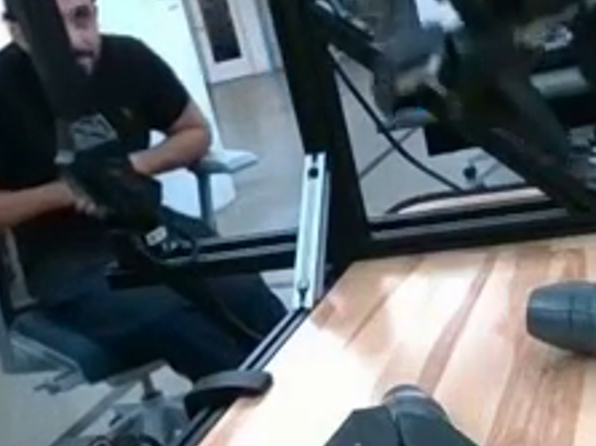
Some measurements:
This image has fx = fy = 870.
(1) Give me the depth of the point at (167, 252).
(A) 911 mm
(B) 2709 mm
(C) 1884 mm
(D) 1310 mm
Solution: A
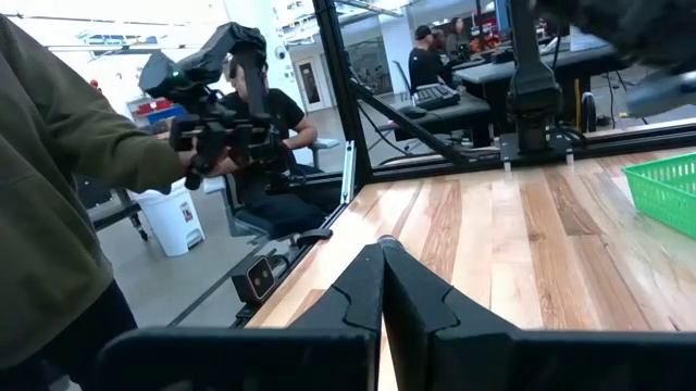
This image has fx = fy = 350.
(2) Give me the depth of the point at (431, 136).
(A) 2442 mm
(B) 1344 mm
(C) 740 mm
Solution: C
